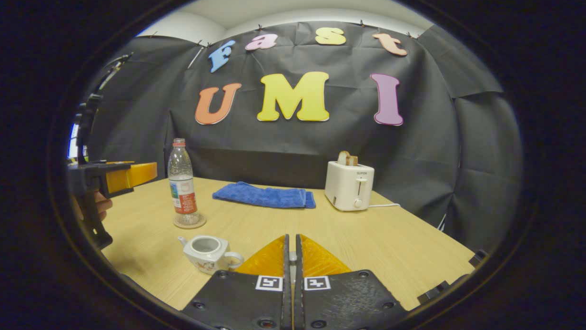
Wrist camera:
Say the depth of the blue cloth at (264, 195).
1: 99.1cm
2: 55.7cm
2: 55.7cm
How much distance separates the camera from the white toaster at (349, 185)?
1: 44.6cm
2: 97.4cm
1: 44.6cm
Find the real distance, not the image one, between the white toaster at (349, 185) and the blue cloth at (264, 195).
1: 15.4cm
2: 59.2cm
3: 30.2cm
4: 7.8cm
3: 30.2cm
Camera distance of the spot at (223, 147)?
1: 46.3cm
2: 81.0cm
2: 81.0cm
